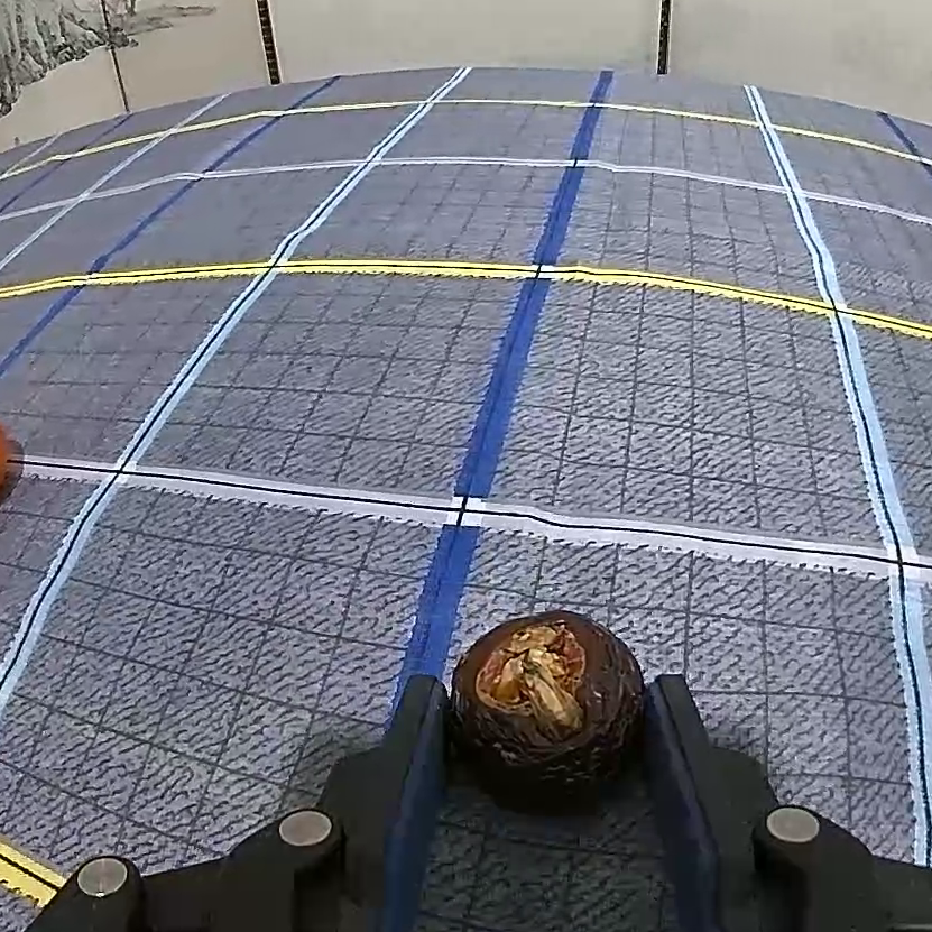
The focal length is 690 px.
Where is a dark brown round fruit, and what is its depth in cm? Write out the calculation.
Pixel: (547, 693)
Endpoints: (454, 711), (642, 711)
Apparent size = 642 − 454 = 188 px
Actual size ≈ 3.0 cm
Depth = focal length × actual size ÷ apparent size = 690 × 3.0 ÷ 188 = 11.0 cm
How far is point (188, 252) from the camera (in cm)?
25.5
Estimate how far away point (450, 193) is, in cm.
27.4
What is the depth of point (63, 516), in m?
0.160
